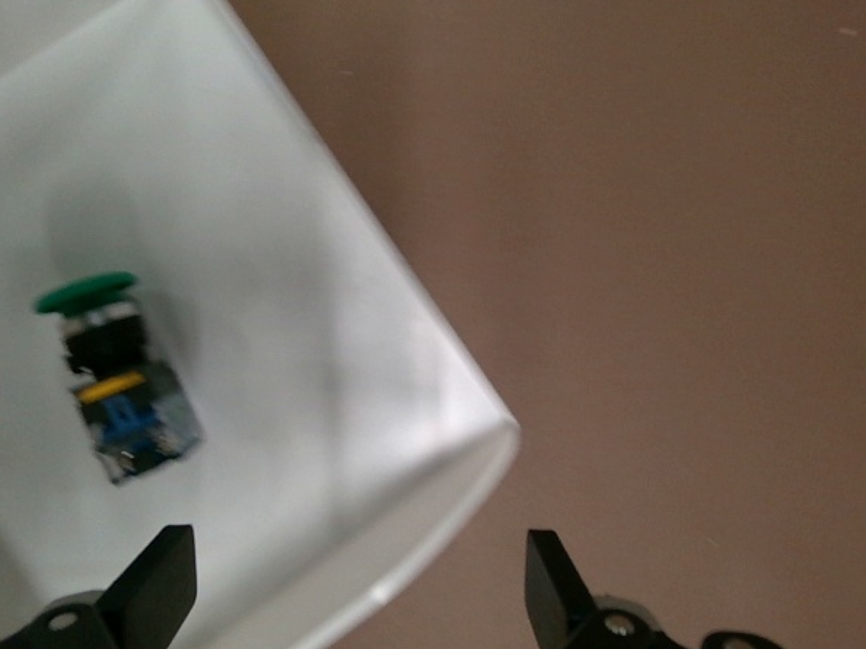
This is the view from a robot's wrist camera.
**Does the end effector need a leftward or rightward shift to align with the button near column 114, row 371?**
left

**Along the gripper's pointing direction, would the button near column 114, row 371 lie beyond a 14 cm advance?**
No

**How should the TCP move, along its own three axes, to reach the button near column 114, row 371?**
Left: 10.1 cm, up: 4.0 cm, forward: 6.1 cm

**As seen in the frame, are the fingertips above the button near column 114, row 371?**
No

